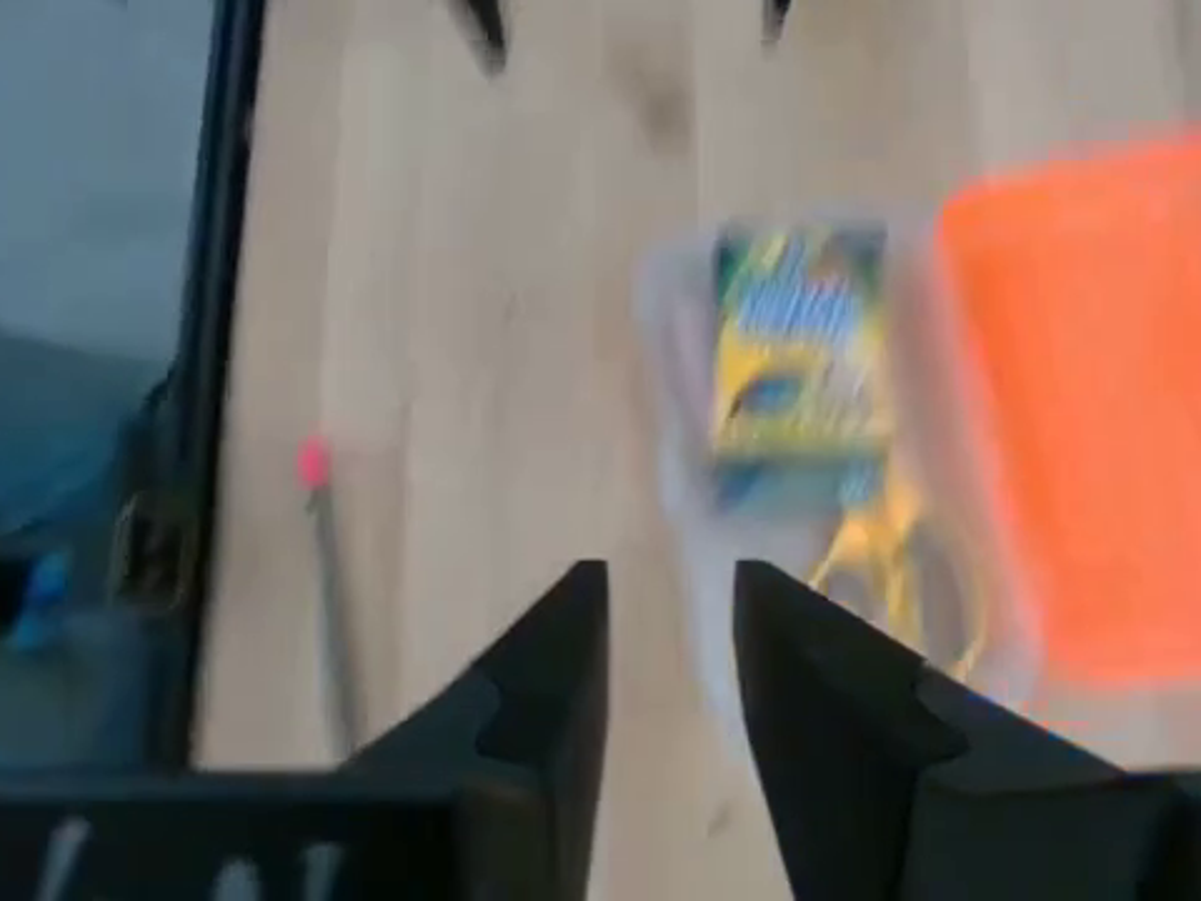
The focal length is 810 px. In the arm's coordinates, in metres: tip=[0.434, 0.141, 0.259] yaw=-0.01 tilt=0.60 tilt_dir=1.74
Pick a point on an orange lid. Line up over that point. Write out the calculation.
Orange lid: at (1184, 421)
Where the gripper would land: (701, 627)
Error right in the picture: about 0.215 m
Error up in the picture: about 0.088 m
Picture right, in the arm's axes = (cos(yaw), sin(yaw)) = (cos(-0.01), sin(-0.01)) = (1.000, -0.010)
Picture up, in the arm's axes = (-sin(yaw), cos(yaw)) = (0.010, 1.000)
Move = error right * picture right + error up * picture up = 0.215 * (1.000, -0.010) + 0.088 * (0.010, 1.000) = (0.216, 0.086) m
Goal = tip + move = (0.434, 0.141) + (0.216, 0.086) = (0.650, 0.227) m
Distance to move = sqrt(0.216^2 + 0.086^2) = 0.232 m
Lined up before the move (within 0.02 m)? 0.232 >= 0.02, so no
